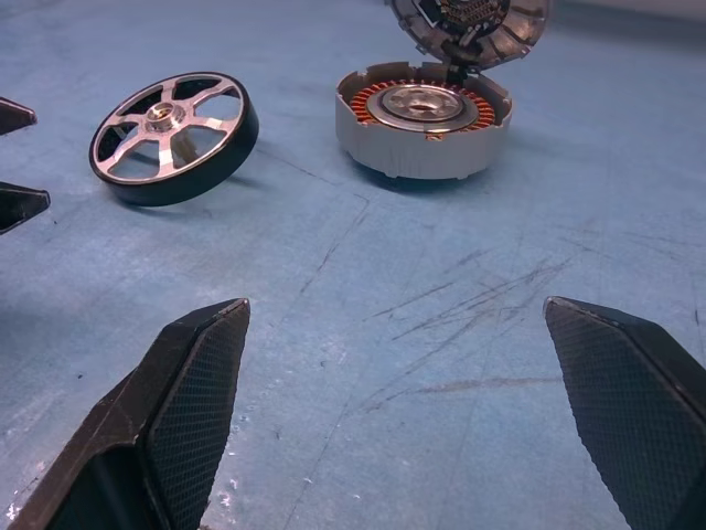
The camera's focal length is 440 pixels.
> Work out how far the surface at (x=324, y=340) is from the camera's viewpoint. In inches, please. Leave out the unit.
6
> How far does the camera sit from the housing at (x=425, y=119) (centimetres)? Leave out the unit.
23
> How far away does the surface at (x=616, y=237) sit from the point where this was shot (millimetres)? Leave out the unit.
207
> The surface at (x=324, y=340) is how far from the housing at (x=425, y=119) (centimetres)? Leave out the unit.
13
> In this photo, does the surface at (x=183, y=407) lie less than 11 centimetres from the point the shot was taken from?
Yes
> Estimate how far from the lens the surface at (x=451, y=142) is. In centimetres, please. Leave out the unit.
21
